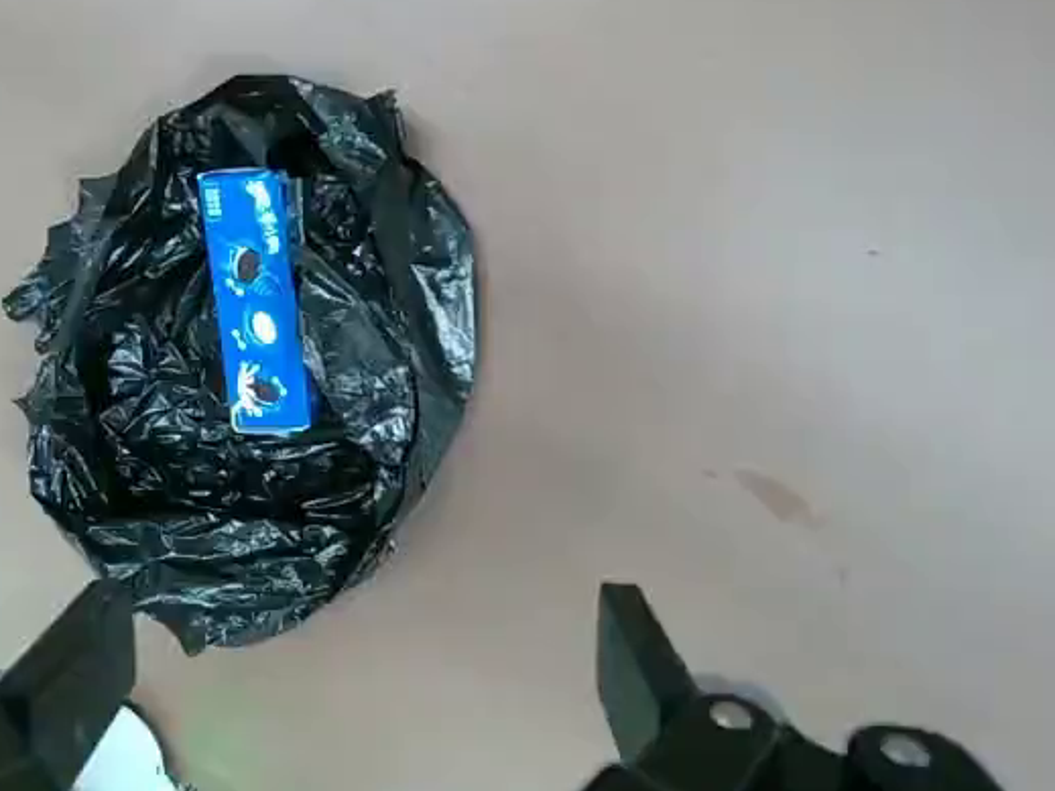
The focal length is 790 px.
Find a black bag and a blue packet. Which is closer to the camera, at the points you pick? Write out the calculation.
Black bag: at (234, 531), depth ≈ 57.4 cm
Blue packet: at (242, 200), depth ≈ 49.2 cm
Comparison: 49.2 < 57.4
Closer to the camera: blue packet
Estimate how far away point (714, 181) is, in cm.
53.3
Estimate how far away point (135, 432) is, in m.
0.59
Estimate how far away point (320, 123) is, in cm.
46.8
